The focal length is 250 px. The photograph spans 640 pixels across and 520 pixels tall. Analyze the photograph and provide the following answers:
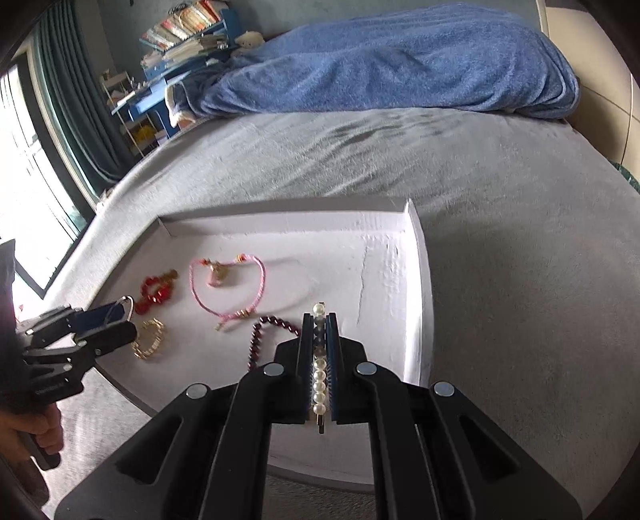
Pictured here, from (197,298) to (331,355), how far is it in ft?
0.52

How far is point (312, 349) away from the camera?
0.306ft

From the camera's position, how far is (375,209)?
0.630 ft

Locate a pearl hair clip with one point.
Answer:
(319, 376)

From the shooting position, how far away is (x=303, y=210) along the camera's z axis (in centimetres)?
21.1

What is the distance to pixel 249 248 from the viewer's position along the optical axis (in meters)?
0.23

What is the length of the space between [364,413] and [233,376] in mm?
111

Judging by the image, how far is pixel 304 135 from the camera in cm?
42.2

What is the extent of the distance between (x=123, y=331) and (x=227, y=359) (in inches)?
3.44

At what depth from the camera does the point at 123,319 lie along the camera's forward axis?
7.73 inches

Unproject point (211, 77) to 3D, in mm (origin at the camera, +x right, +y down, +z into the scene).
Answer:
(-422, -741, 707)

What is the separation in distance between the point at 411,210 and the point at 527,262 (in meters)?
0.12

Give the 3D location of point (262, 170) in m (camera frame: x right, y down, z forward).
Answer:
(-0.081, -0.139, 0.346)

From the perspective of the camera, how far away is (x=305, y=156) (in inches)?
13.63

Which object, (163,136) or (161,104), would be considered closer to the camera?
(161,104)

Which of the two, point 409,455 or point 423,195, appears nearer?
point 409,455

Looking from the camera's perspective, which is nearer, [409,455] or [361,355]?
[409,455]

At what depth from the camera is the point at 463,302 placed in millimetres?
148
